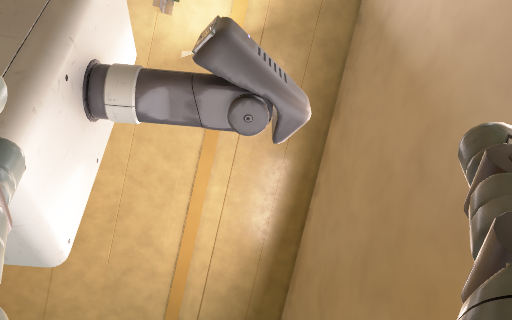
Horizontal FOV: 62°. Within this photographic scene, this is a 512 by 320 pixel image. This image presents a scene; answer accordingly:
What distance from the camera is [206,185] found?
12.517 ft

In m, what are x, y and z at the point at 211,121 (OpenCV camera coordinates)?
(-0.049, -0.042, 0.465)

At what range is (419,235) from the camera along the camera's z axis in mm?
2174

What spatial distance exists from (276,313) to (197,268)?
90.3cm

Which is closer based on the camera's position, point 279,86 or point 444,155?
point 279,86

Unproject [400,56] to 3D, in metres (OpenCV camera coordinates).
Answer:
(0.954, -0.683, 2.804)

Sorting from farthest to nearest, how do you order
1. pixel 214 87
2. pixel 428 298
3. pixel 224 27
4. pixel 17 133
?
pixel 428 298 > pixel 214 87 > pixel 224 27 > pixel 17 133

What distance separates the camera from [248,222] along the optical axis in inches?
155.24

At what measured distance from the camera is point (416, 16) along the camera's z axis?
2702 mm

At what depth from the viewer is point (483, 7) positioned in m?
2.049

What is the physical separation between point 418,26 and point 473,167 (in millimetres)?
2829

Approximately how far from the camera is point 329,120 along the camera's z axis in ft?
12.806

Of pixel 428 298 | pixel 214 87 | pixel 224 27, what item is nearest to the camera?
pixel 224 27

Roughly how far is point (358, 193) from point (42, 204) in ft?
9.154

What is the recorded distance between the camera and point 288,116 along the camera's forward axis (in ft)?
1.450

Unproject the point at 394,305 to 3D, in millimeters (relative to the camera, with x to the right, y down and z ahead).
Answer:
(738, 775, 2264)

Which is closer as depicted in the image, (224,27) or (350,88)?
(224,27)

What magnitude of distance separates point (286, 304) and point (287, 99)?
392.1 centimetres

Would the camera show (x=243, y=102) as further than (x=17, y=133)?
Yes

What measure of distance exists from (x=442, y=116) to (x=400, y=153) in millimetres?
404

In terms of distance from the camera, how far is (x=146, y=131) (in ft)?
12.106

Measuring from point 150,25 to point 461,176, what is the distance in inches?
107.05

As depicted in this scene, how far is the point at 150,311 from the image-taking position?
12.932 feet
